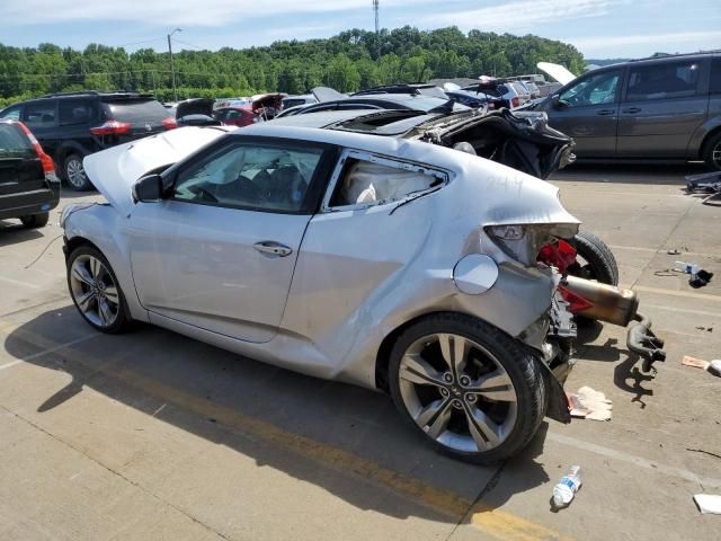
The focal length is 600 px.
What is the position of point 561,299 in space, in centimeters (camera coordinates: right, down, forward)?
(113, 16, 339)

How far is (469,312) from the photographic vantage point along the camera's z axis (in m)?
2.78

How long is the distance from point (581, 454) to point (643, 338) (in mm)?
1092

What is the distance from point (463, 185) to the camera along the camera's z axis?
9.54ft

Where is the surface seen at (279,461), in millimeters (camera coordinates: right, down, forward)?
(-406, 963, 3045)

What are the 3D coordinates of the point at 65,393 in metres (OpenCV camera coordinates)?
(-1.86, 0.78, 3.82)

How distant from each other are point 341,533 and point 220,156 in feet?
7.65

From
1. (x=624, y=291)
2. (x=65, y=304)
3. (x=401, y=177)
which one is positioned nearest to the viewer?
(x=401, y=177)

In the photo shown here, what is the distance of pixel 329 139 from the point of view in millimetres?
3363

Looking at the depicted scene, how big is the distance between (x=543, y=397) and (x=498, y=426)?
0.87 feet

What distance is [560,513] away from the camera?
2.58 metres

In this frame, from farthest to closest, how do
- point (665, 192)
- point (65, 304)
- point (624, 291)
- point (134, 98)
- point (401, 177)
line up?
point (134, 98)
point (665, 192)
point (65, 304)
point (624, 291)
point (401, 177)

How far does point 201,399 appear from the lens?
3.69 meters

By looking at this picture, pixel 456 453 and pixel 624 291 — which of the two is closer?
pixel 456 453

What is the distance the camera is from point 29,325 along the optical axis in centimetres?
500

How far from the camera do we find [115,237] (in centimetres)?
421

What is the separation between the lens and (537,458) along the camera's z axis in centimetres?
296

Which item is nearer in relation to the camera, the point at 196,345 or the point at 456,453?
the point at 456,453

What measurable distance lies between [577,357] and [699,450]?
1.07 m

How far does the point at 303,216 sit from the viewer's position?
3.28 metres

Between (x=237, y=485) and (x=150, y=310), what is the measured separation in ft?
5.64

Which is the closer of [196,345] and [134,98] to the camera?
[196,345]

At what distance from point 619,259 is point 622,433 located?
312cm
